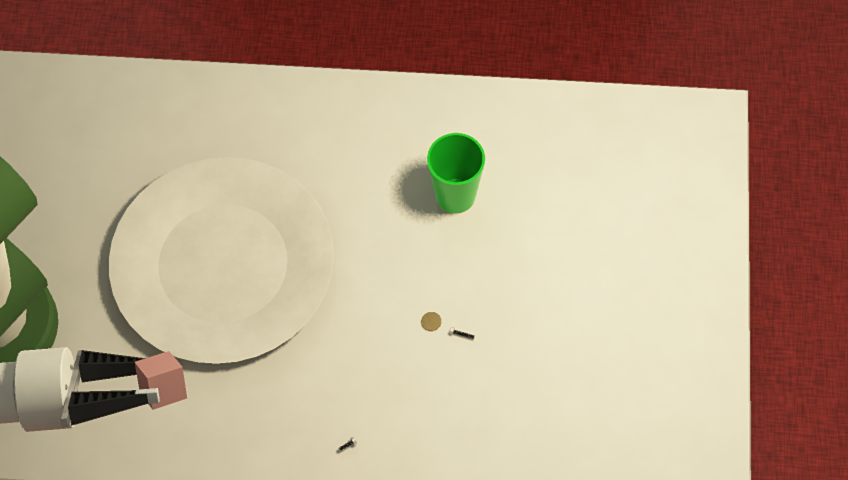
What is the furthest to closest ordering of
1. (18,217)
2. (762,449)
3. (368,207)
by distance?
(762,449)
(368,207)
(18,217)

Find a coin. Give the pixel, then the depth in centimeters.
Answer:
(431,321), 200.0 centimeters

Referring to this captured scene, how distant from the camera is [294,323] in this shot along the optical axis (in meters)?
1.985

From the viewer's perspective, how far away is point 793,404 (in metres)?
2.771

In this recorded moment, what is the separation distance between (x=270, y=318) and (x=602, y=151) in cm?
44.2

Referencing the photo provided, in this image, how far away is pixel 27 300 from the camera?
190.3 centimetres

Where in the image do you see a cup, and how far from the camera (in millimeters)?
[456, 166], 2048 millimeters

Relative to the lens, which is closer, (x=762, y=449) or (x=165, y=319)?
(x=165, y=319)

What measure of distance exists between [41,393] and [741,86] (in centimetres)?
174.4

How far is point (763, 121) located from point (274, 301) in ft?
4.112

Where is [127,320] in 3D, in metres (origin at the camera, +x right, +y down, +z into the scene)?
(-0.335, 0.091, 1.987)

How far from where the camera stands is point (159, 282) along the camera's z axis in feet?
6.634

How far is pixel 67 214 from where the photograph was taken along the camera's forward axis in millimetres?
2064

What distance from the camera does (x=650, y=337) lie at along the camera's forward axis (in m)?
1.990

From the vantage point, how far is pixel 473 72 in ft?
9.930

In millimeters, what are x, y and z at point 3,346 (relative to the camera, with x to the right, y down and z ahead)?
(-469, 119, 1959)

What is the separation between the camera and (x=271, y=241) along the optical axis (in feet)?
6.698

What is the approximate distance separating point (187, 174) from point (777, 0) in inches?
54.91

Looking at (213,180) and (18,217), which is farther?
(213,180)
